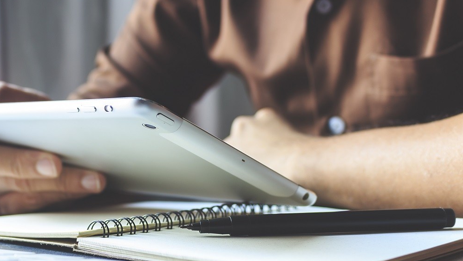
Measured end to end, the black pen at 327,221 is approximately 5.0 inches.
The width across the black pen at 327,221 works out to 0.4 inches.
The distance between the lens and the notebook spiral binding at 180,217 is 14.6 inches.
